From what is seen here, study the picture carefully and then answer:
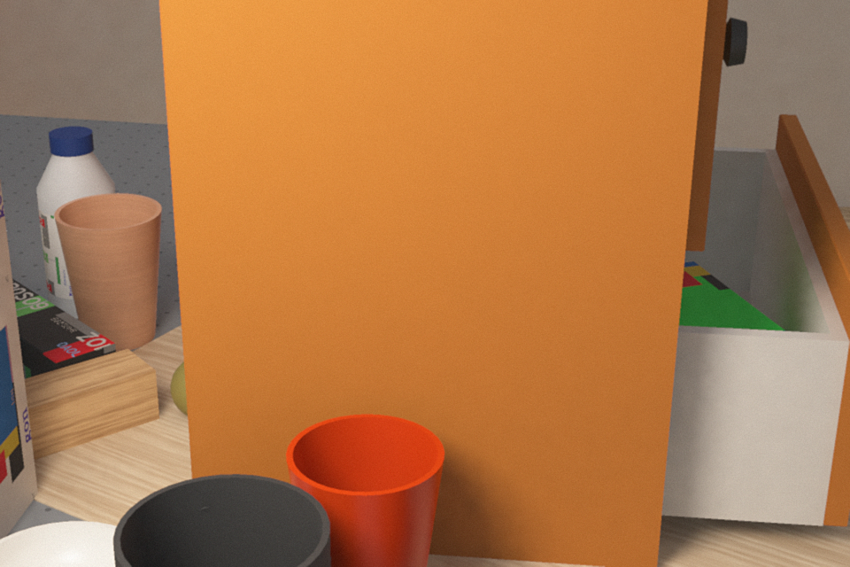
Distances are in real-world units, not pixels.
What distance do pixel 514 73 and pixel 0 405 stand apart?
0.323 m

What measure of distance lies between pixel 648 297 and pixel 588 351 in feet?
0.133

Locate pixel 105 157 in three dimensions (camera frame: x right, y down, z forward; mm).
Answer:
(-305, -121, 1337)

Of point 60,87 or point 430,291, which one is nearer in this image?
point 430,291

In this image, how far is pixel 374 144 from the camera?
651mm

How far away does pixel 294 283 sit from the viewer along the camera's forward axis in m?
0.684

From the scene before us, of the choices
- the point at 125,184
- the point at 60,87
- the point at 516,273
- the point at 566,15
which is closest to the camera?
the point at 566,15

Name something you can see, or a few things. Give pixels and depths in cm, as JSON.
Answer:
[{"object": "block", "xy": [89, 401], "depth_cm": 83.5}]

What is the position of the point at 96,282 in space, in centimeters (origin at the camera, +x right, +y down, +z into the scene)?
(-21.8, -0.1, 93.0)

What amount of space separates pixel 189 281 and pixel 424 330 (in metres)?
0.119

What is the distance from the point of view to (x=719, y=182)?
0.979 meters

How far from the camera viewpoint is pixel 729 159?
3.187ft

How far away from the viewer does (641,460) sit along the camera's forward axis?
70.3 cm

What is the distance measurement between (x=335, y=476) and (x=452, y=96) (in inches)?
7.80

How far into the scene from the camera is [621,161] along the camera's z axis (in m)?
0.642

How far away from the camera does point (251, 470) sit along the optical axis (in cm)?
73.1

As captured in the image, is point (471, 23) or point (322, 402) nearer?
point (471, 23)

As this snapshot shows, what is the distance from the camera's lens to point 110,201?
97.3cm
